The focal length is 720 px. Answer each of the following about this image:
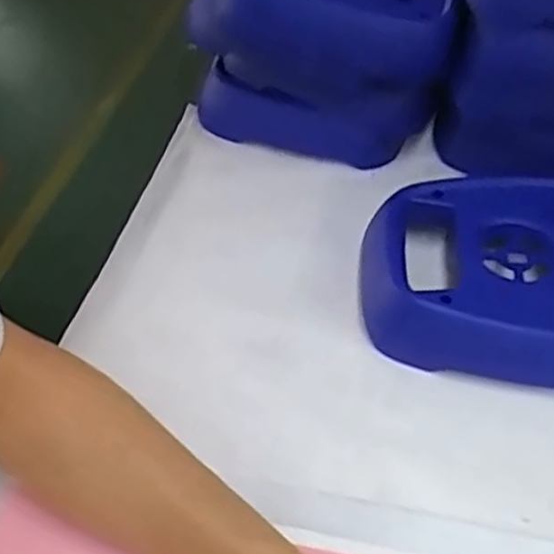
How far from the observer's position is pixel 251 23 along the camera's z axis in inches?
21.50

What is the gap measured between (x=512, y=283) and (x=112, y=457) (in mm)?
258

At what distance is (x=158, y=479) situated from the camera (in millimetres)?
331

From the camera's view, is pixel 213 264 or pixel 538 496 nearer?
pixel 538 496

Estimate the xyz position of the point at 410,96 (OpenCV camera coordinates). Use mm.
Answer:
(96, -129, 530)

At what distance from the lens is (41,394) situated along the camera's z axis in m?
0.349

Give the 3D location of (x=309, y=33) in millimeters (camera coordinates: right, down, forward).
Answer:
(23, -172, 527)

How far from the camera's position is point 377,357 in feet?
1.466

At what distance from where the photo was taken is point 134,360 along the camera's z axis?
45.5 cm

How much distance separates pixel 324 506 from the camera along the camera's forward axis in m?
0.378

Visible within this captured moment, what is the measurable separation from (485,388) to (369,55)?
243mm

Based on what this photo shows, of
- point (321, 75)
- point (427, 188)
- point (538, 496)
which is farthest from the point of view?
point (321, 75)

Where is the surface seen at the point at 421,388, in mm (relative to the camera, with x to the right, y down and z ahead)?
(87, 67, 431)

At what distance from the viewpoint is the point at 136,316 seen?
487 mm

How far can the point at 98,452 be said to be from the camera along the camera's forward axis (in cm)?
33.8

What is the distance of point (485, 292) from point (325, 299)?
110 millimetres

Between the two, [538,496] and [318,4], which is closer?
[538,496]

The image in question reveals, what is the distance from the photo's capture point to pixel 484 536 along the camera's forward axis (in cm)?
36.4

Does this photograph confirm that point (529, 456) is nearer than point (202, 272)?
Yes

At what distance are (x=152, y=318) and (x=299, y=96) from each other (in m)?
0.210

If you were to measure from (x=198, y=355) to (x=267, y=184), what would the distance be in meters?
0.171

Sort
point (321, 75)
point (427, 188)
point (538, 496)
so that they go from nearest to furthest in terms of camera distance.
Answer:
point (538, 496)
point (427, 188)
point (321, 75)
